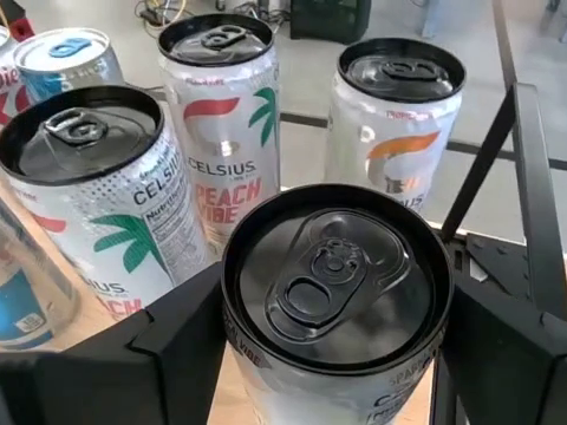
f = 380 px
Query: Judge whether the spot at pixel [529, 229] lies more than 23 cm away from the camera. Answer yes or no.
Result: no
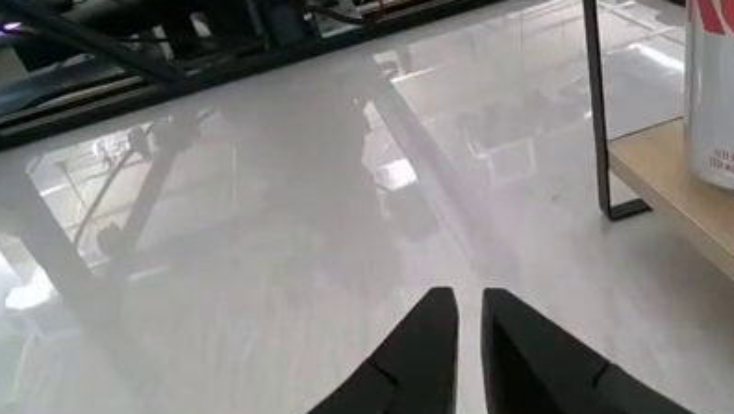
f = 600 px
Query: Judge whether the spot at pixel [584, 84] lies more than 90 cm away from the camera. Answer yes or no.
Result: no
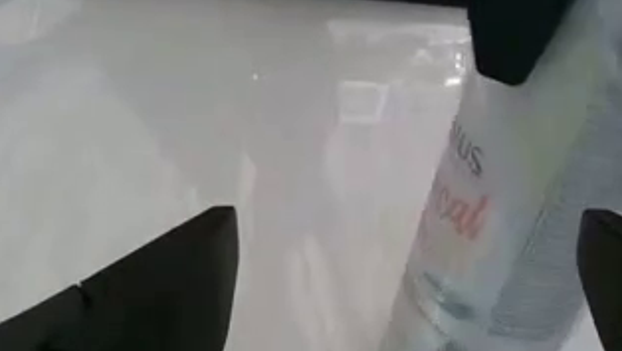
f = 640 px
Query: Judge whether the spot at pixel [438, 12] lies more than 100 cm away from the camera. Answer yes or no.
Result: no
